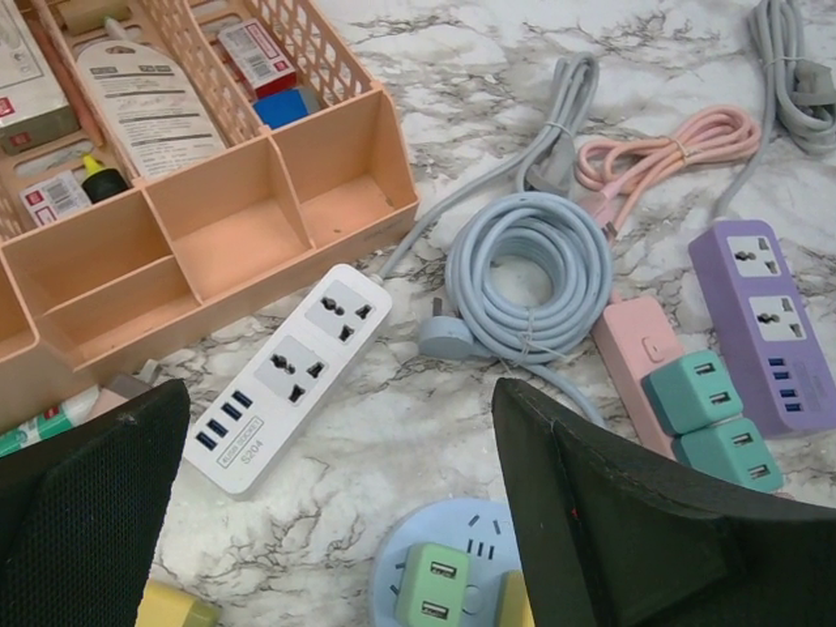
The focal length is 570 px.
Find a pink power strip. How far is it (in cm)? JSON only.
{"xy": [634, 333], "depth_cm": 38.0}
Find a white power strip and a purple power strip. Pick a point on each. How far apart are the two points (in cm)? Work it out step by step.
White power strip: at (254, 418), depth ≈ 33.2 cm
Purple power strip: at (772, 353), depth ≈ 38.1 cm
Difference in the image plane ≈ 34.3 cm
Depth difference = 38.1 - 33.2 = 4.9 cm
Total distance = sqrt(difference in the image plane^2 + depth difference^2) = sqrt(34.3^2 + 4.9^2) = 34.6 cm
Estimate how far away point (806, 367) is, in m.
0.379
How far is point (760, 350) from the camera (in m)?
0.381
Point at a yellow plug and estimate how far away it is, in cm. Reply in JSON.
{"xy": [511, 601], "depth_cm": 28.4}
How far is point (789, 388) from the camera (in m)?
0.372
